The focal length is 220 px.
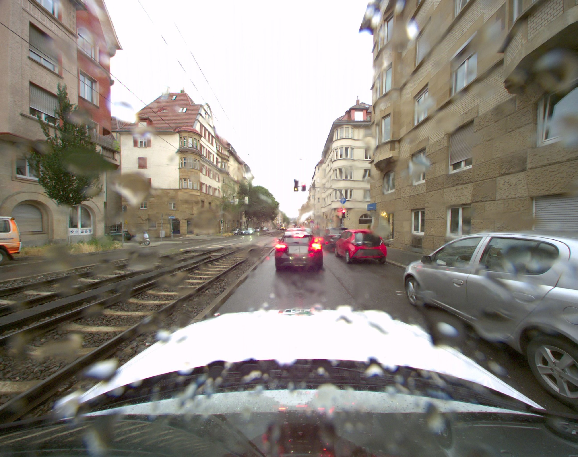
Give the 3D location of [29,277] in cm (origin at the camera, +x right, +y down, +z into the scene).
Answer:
(-761, 145, 625)

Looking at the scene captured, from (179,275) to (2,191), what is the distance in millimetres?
13703

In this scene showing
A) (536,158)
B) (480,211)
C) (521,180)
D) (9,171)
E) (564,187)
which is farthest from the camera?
(9,171)

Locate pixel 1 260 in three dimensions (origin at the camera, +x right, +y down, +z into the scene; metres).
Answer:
(-11.58, 1.31, 8.57)

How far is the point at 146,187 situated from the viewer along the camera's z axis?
113ft

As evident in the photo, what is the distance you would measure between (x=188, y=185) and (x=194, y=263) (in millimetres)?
28544

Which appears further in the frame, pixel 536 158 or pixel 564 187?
pixel 536 158

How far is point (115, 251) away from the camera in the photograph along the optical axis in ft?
45.3

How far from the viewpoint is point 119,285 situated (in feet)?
18.3

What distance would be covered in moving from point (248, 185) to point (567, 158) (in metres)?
56.5

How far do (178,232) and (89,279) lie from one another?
3053 centimetres

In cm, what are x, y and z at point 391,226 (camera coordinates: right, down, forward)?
(852, -7, 1872)

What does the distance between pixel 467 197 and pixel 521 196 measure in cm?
203

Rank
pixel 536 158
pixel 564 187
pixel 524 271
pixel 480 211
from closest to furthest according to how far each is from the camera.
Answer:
pixel 524 271
pixel 564 187
pixel 536 158
pixel 480 211

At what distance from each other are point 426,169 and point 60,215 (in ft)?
76.7

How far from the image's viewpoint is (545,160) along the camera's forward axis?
19.1 feet

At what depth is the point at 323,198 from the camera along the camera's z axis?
48.3 meters

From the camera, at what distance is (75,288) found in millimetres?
5321

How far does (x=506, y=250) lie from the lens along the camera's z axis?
2.80m

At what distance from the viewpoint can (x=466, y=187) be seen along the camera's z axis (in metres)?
8.49

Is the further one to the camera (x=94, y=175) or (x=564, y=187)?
(x=94, y=175)

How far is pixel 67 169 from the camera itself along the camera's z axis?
11.3 meters
